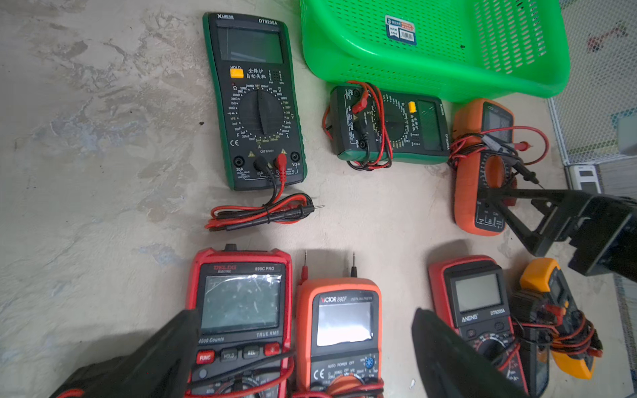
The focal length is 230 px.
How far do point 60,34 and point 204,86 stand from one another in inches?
4.68

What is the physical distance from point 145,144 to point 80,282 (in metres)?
0.12

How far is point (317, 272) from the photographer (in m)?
0.25

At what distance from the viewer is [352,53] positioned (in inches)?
7.70

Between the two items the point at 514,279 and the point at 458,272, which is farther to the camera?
the point at 514,279

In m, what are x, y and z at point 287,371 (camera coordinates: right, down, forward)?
(-0.024, 0.121, 0.171)

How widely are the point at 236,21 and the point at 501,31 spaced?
398 millimetres

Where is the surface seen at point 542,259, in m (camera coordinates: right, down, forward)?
(0.340, 0.085, 0.365)

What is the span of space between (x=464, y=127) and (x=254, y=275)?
33.3 cm

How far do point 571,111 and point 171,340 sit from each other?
0.66 metres

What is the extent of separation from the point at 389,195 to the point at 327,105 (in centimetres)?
13.3

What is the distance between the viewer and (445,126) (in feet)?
1.02

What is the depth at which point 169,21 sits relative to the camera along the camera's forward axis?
8.55 inches

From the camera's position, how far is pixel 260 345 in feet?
0.56

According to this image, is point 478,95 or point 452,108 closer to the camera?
point 478,95

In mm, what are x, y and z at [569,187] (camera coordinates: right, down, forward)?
(472, -21, 451)

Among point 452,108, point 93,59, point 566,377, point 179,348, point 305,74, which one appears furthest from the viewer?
point 566,377

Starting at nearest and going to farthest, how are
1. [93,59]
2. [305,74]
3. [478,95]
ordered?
[93,59] → [305,74] → [478,95]

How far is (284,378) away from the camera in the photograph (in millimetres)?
168

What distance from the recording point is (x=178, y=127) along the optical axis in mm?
210

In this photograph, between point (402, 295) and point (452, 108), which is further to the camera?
point (452, 108)

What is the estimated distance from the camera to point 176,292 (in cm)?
19.3

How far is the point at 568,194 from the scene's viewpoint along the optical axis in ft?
0.75
